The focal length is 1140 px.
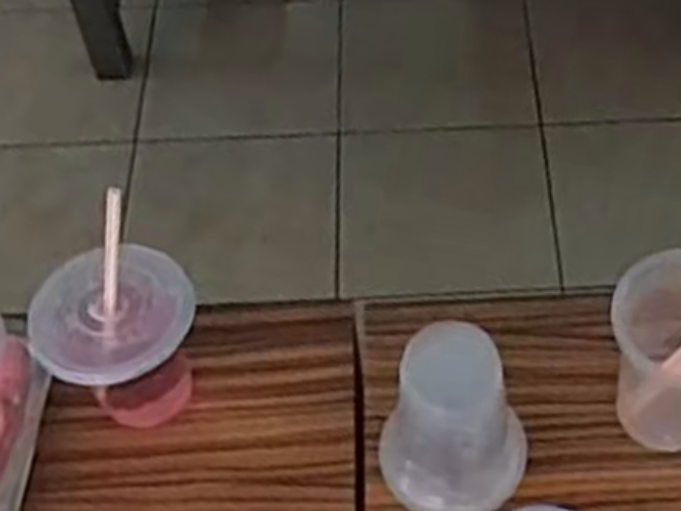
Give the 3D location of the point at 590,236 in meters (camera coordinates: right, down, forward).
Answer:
(0.347, -0.026, 1.559)

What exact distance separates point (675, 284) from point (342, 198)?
997mm

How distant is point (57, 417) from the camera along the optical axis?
0.715 metres

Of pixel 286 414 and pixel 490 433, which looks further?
pixel 286 414

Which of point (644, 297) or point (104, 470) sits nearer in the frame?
point (644, 297)

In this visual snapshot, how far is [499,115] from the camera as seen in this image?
1.683 meters

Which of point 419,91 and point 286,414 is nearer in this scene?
point 286,414

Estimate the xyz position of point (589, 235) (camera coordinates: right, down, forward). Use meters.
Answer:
(0.345, -0.028, 1.560)

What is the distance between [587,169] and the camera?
1601 mm

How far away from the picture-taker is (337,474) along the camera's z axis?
713 millimetres

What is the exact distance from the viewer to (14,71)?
5.956ft

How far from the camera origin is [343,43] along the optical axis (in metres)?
1.809

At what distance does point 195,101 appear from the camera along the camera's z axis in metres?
1.747

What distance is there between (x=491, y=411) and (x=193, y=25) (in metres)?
1.335

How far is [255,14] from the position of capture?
1.849 metres

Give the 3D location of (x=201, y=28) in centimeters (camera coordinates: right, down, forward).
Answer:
(-21.9, -36.2, 185.0)

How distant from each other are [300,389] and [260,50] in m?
1.132

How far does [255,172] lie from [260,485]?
3.166 feet

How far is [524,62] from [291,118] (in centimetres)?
36.6

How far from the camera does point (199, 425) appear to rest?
2.412 feet

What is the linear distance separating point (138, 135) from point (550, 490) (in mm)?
1141

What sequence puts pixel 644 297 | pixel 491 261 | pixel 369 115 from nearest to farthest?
pixel 644 297
pixel 491 261
pixel 369 115

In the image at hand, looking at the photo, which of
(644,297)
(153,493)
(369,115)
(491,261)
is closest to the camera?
(644,297)
